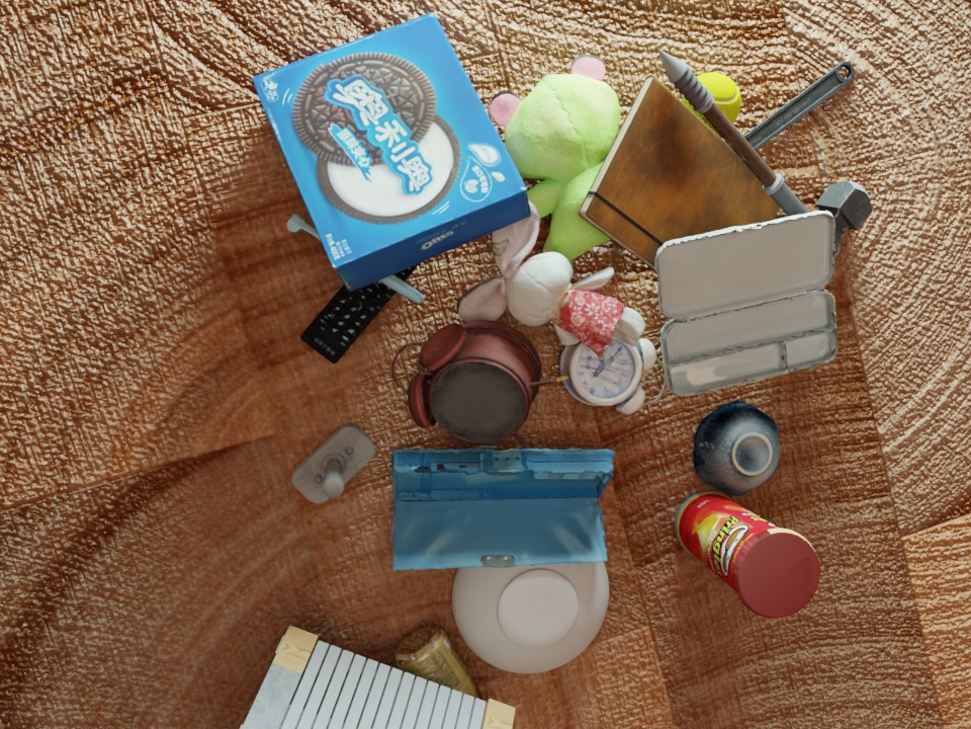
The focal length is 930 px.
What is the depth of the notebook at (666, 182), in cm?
100.2
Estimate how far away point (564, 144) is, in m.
0.926
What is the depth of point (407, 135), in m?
0.884
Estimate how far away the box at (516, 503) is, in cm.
97.1
